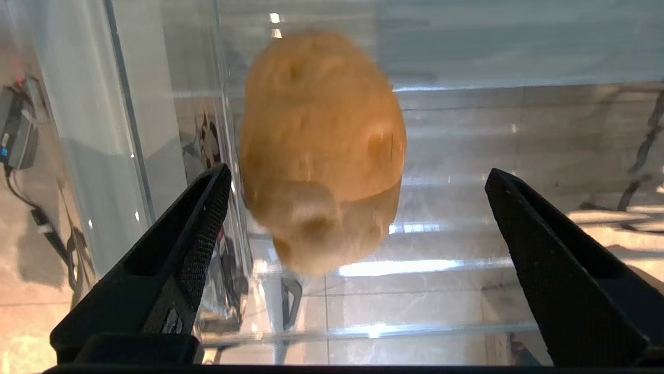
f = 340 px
Tell me how far into the scene the point at (134, 305) sits, measured from the camera. Answer in centimeters.
Its depth is about 6.6 cm.
Tell me how far into the scene the point at (127, 327) sits, measured from the camera. Answer in centimeters.
Its depth is about 6.2 cm.
Tell me how far into the scene the point at (110, 314) sits, measured from the camera. Answer in centimeters.
Its depth is about 6.5 cm.
I want to know how far the point at (110, 314) is from the point at (127, 327). Answer in centimeters.
My estimate is 0.5 cm.
